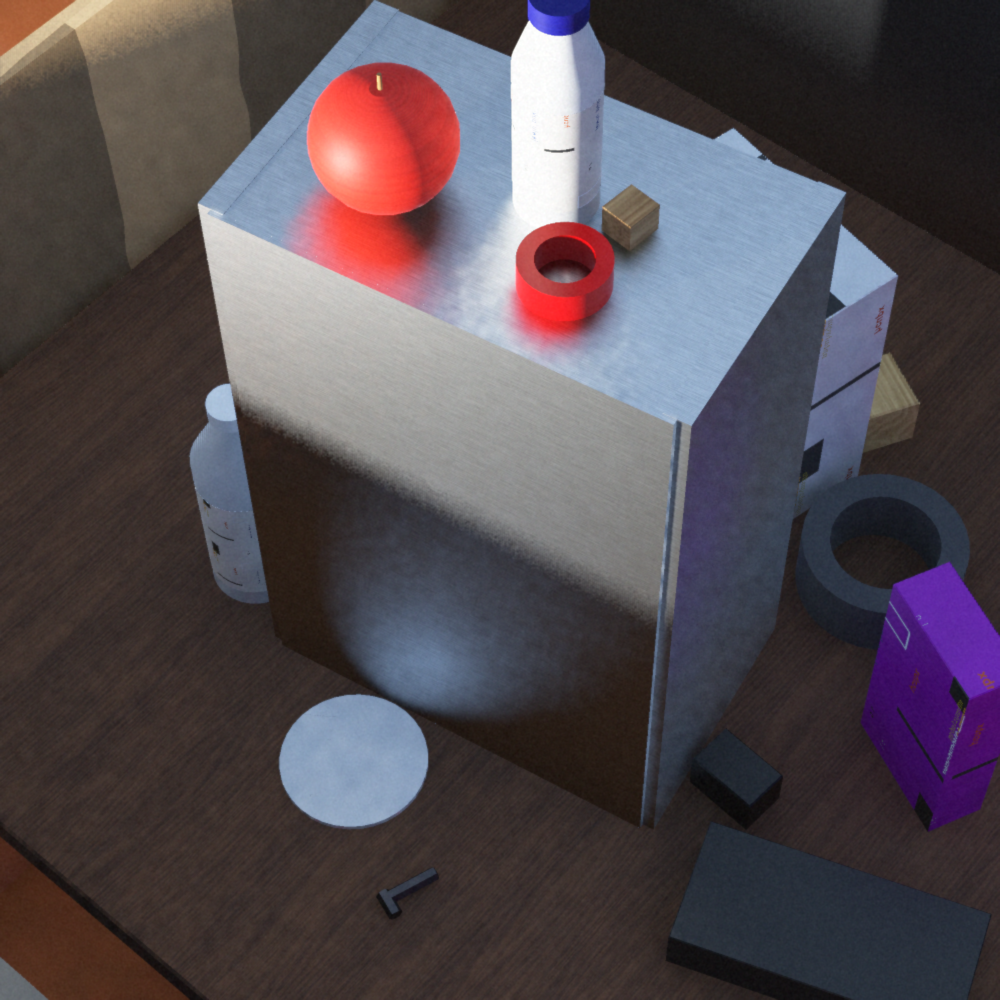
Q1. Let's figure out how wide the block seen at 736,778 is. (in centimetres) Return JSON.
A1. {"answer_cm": 6}

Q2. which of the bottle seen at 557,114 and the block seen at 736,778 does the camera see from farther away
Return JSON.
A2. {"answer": "block"}

